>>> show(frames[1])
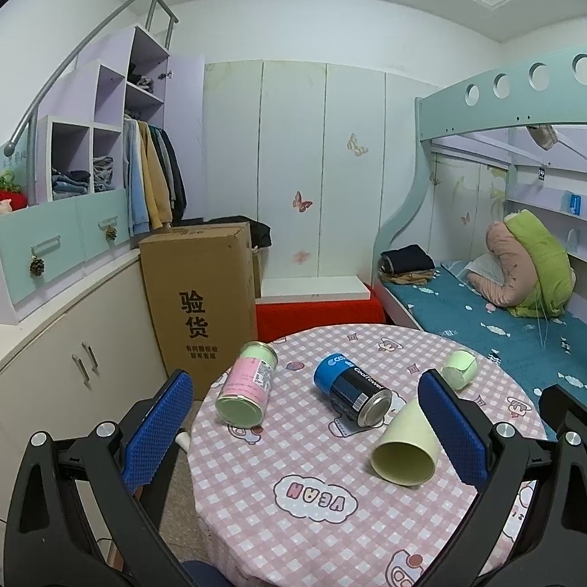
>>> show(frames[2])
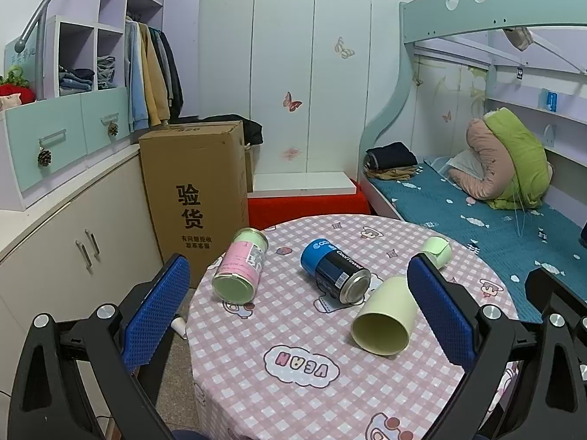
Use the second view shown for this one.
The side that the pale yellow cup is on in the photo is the right.
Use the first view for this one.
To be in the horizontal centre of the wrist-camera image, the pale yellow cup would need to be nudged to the left.
